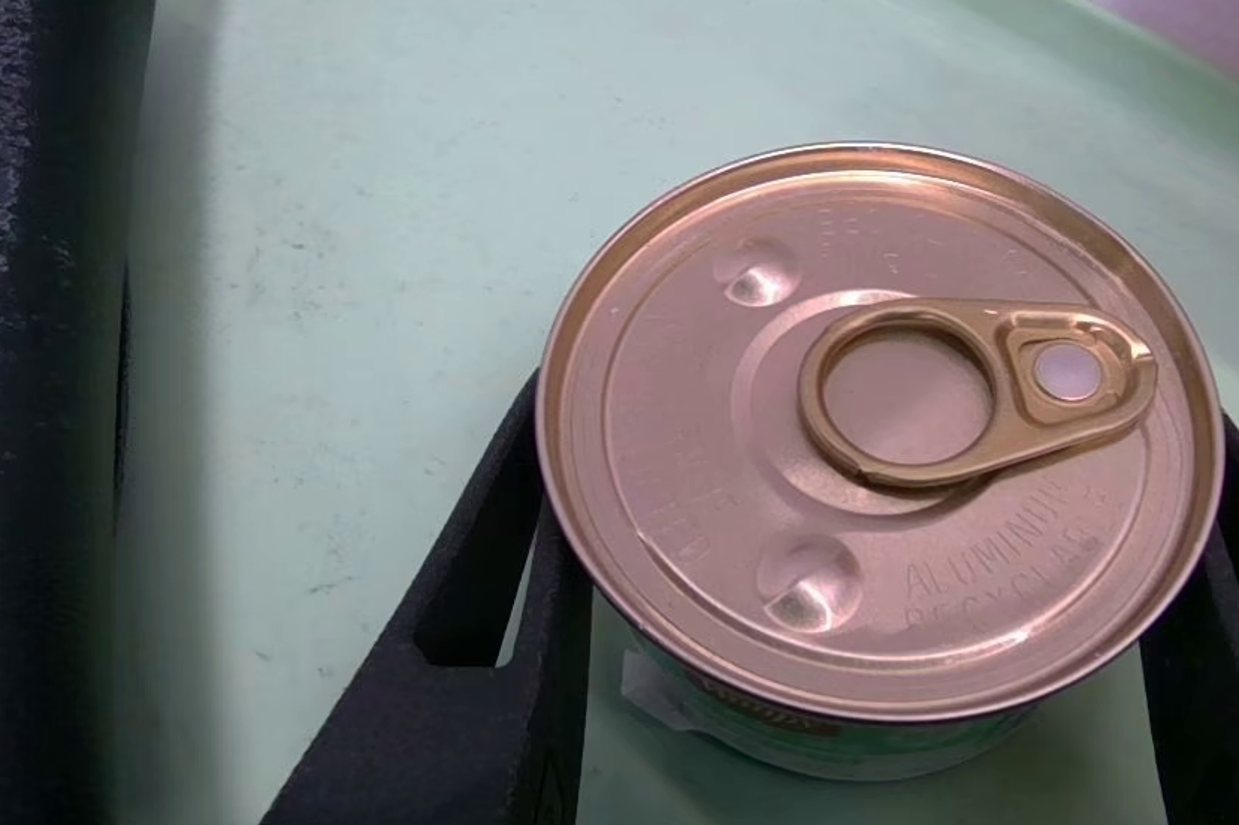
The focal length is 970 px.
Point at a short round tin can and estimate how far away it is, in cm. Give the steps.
Location: (881, 417)
Opposite edges: (602, 589), (1168, 290)
Size in the image = √((1168 − 602)² + (589 − 290)²) = 640 px
Physical size ≈ 6.6 cm
Distance from the camera = focal length × physical size ÷ size in the image = 970 × 6.6 ÷ 640 = 10.0 cm
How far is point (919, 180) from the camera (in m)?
0.110
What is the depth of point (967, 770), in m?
0.114
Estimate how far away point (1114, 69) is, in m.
0.167
